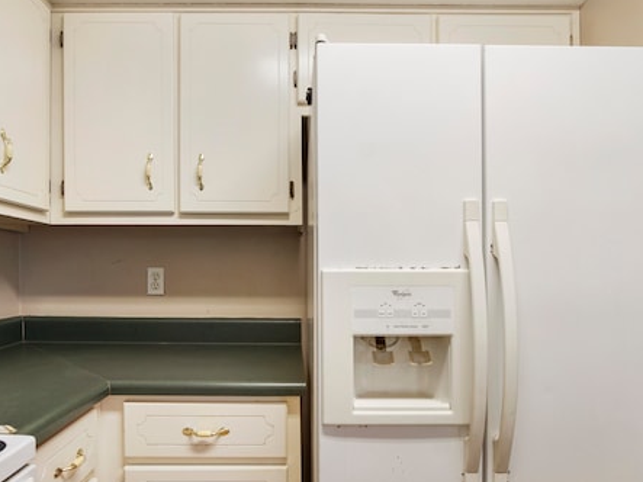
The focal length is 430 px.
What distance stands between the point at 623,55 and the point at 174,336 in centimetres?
167

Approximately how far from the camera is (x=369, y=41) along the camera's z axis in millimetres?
1496

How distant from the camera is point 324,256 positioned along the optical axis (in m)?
1.03

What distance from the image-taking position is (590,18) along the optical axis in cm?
155

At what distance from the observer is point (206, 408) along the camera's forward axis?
3.82ft

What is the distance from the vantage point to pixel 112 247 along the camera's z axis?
174 cm

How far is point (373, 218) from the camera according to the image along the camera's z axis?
103 centimetres

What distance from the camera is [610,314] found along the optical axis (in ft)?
3.48

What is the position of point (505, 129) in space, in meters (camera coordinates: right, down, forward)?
(0.44, -0.27, 1.05)

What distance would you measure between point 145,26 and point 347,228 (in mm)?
1061

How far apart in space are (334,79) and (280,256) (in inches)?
34.9

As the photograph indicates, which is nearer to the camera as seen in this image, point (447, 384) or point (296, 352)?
point (447, 384)

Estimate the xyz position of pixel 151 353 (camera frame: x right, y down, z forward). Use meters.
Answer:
(-0.62, 0.41, 1.52)

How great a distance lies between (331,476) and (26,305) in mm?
1453

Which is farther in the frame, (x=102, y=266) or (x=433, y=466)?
(x=102, y=266)

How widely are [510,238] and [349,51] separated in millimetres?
588

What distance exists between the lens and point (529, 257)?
3.43ft

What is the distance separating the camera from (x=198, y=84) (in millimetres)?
1457

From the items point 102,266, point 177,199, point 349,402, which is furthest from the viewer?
point 102,266

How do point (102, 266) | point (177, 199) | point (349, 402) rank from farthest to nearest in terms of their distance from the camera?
1. point (102, 266)
2. point (177, 199)
3. point (349, 402)

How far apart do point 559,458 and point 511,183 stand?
66 centimetres

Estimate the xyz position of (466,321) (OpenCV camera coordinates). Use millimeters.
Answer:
(340, 190, 1032)

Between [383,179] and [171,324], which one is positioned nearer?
[383,179]
